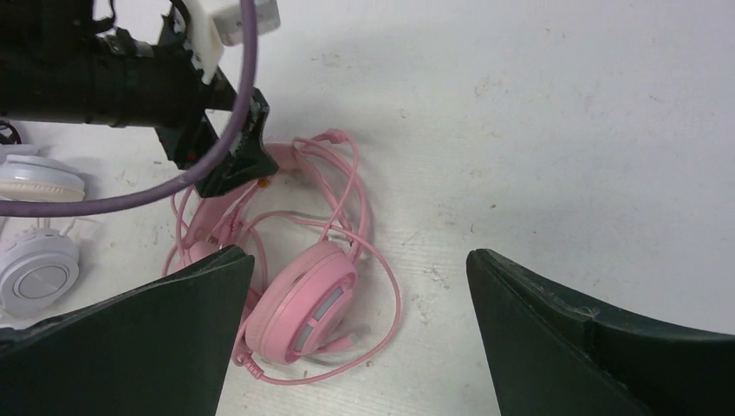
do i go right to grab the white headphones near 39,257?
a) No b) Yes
a
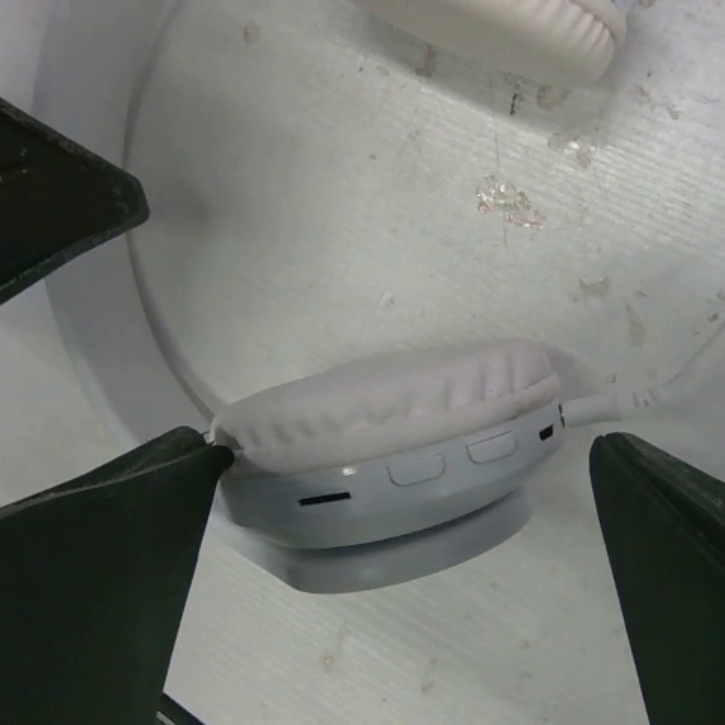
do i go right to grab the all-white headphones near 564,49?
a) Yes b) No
a
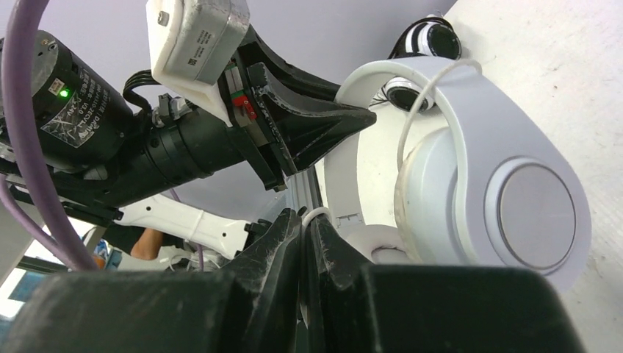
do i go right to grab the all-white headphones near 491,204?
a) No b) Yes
b
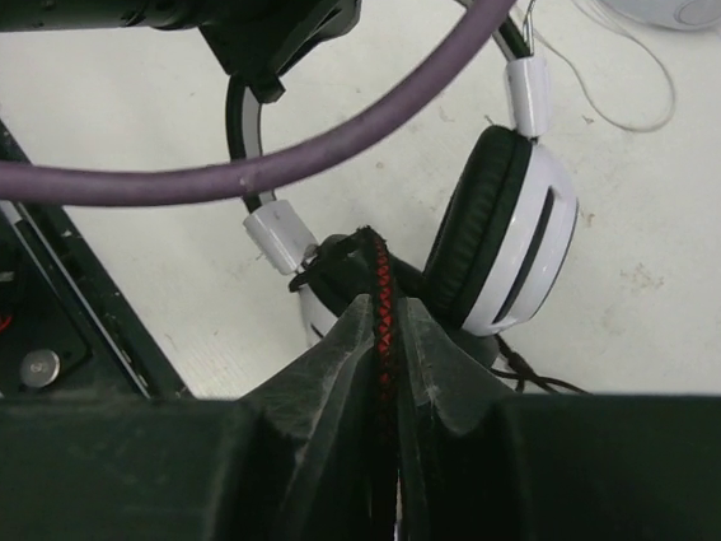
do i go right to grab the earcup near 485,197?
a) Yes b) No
a
